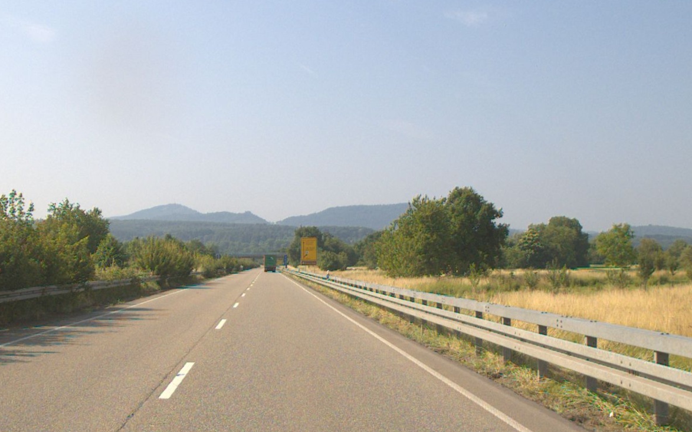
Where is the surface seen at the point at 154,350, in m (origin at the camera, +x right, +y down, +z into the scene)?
(-3.32, 2.23, 16.26)

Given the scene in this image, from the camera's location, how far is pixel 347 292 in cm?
4433

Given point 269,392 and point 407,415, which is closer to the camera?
point 407,415

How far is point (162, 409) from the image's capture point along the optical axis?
9.89m

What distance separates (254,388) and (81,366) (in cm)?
339

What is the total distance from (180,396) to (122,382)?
150 cm

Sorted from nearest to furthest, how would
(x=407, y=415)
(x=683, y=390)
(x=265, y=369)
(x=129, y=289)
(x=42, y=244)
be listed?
1. (x=683, y=390)
2. (x=407, y=415)
3. (x=265, y=369)
4. (x=42, y=244)
5. (x=129, y=289)

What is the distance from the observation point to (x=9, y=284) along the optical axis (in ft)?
76.0

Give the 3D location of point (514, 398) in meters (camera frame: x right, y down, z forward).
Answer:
(2.01, 2.07, 11.41)

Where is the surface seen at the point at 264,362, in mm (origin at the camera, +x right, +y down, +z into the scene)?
(-1277, 2196, 14829)

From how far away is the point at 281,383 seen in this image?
12.2 meters

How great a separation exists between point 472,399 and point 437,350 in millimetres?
6416

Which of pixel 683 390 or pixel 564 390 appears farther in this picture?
pixel 564 390

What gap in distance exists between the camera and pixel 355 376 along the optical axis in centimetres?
1331

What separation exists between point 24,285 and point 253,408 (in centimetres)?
1552

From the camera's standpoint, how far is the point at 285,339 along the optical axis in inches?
766

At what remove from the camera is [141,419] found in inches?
362

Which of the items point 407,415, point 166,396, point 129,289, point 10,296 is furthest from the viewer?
point 129,289

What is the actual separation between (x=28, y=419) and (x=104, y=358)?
5926 mm

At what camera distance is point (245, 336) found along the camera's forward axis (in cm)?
2010

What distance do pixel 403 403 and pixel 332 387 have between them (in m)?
1.49

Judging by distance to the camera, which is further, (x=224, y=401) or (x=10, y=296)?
(x=10, y=296)

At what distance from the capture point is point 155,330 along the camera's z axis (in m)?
21.4
